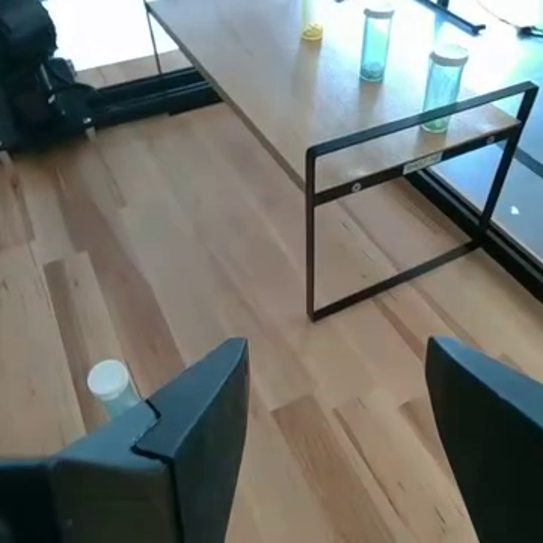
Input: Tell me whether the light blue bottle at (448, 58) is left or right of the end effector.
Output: right
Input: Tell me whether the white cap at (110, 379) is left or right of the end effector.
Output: left
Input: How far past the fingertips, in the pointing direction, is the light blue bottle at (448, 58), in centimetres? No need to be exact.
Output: 28 cm
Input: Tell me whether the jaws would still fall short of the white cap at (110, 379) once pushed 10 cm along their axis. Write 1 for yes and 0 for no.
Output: 1
